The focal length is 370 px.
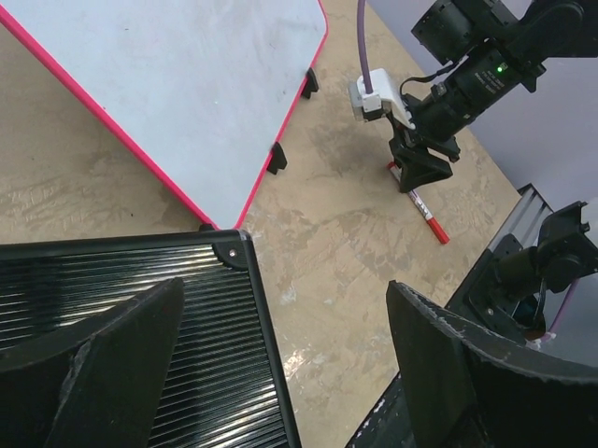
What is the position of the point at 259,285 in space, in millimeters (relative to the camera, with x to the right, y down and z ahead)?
(-36, 46, 291)

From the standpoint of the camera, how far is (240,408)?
24.7 cm

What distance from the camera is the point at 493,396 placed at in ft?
0.234

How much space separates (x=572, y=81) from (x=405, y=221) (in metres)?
0.412

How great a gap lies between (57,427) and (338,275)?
35.1cm

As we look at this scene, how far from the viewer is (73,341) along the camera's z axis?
8.0 centimetres

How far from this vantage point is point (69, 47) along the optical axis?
222 mm

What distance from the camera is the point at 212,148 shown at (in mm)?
324

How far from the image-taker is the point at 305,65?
485 mm

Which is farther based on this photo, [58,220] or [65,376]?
[58,220]

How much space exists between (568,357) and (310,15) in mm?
633

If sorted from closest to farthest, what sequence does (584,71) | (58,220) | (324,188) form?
(58,220), (324,188), (584,71)

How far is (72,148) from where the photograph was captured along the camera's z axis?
324 mm

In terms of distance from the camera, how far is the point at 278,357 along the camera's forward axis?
277 mm

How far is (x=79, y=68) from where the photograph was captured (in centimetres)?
22.6

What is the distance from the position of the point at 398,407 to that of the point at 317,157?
1.003 ft

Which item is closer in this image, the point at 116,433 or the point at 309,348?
the point at 116,433

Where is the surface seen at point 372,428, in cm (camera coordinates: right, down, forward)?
(6.5, 19.6, 35.0)

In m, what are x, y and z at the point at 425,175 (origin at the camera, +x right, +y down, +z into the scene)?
(0.159, -0.068, 0.478)

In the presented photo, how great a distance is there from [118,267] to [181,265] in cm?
4.2

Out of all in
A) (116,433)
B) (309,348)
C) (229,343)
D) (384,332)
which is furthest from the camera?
(384,332)

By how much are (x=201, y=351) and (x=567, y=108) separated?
723 millimetres

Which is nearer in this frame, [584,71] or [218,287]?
[218,287]
